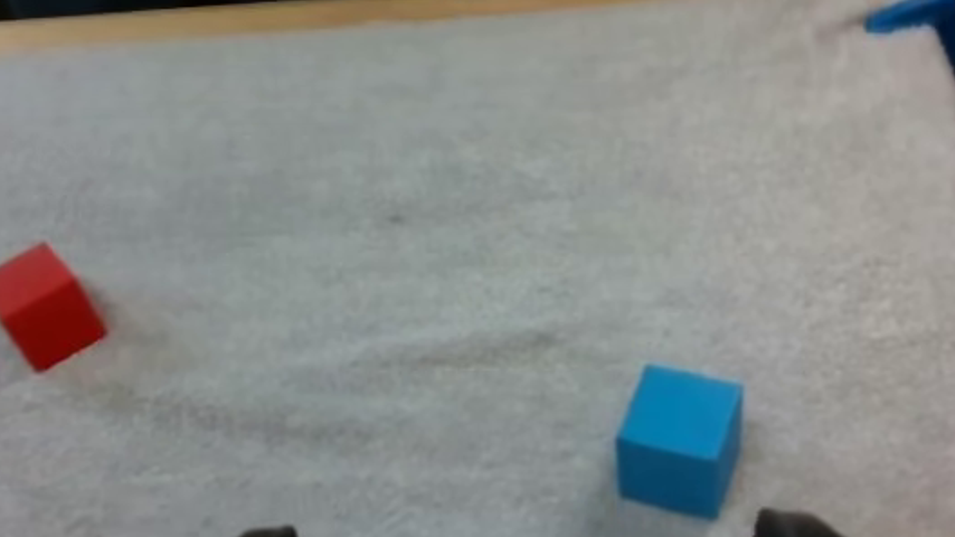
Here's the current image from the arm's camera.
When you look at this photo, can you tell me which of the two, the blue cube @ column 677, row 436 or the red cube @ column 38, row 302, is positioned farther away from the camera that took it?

red cube

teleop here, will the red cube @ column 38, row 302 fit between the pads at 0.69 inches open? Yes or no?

no

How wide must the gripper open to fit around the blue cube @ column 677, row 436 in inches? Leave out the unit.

2.0

